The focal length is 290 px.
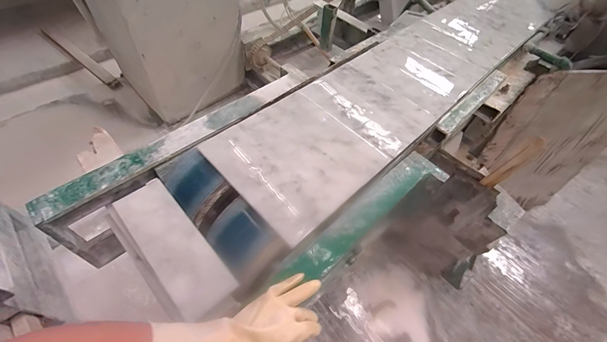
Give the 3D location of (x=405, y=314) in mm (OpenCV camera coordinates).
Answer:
(414, 581, 1155)

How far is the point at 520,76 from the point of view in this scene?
0.93 metres

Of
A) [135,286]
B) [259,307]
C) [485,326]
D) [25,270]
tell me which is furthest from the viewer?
[135,286]

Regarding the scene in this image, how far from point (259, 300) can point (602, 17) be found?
4.760ft

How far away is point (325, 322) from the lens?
1.11m

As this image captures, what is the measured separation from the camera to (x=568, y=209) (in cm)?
142.3

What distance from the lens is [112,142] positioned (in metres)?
0.76

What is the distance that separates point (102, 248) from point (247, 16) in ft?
6.97

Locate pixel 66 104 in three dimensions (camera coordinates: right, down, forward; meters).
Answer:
(-1.334, -0.375, 1.605)

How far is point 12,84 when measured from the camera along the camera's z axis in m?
1.59

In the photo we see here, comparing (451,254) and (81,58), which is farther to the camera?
(81,58)

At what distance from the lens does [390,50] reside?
2.845ft

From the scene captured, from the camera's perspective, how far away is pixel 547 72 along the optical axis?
0.89m

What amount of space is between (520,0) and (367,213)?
1.16m

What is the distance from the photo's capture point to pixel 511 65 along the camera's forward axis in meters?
0.96

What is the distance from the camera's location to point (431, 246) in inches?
42.33

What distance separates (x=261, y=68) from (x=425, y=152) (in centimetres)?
108.0

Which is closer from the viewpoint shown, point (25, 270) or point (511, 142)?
point (25, 270)

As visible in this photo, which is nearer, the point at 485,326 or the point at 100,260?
the point at 100,260

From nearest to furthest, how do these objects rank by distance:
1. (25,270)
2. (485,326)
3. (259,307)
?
(259,307), (25,270), (485,326)

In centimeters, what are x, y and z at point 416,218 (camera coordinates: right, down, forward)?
(40.3, 16.9, 102.1)

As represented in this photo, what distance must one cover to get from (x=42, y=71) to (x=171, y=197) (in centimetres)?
183.1

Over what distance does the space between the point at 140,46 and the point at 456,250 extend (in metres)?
1.60
